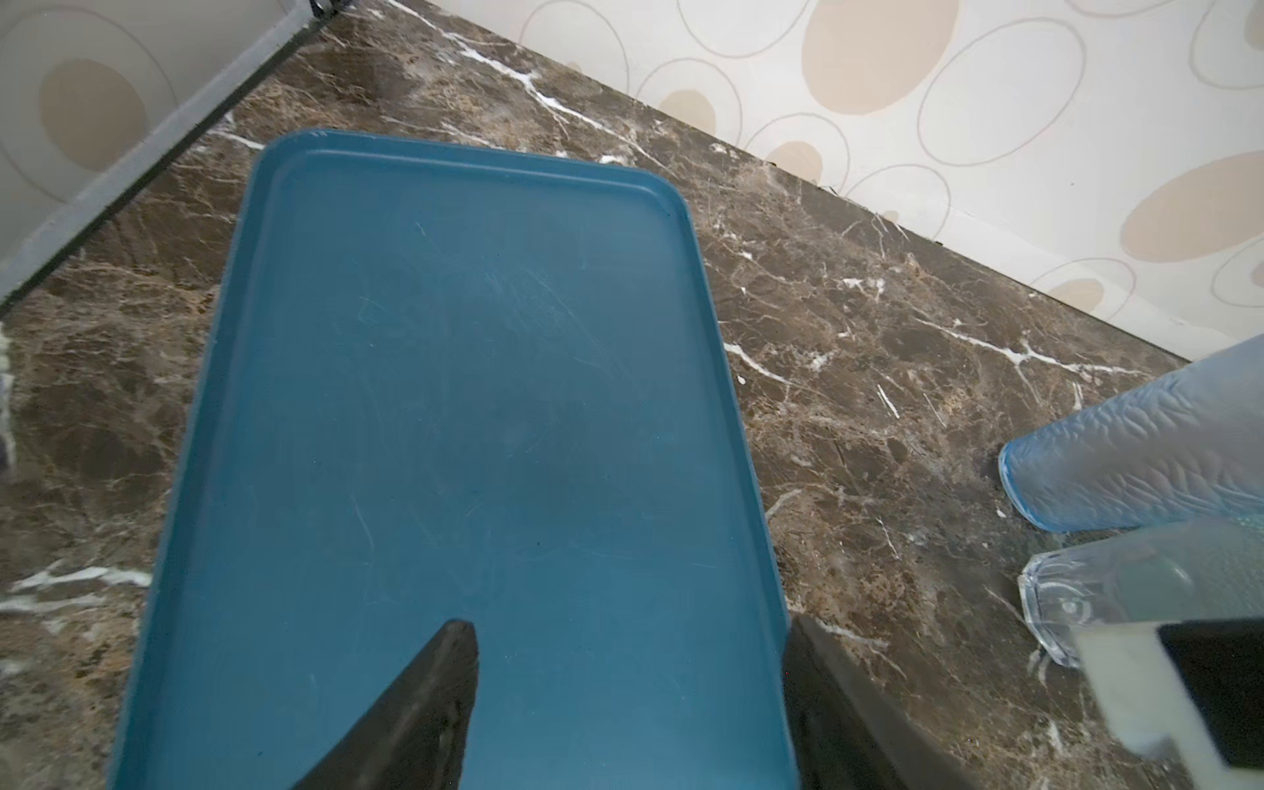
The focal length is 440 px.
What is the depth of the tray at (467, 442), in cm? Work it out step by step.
Real size ≈ 27.8 cm
Edges: (182, 460), (749, 460)
Size in pixels = 749 - 182 = 567 px
Distance from the camera = focal length · real size / size in pixels = 440 · 27.8 / 567 = 21.6 cm
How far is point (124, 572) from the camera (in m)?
0.181
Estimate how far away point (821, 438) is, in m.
0.298
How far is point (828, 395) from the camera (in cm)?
31.4
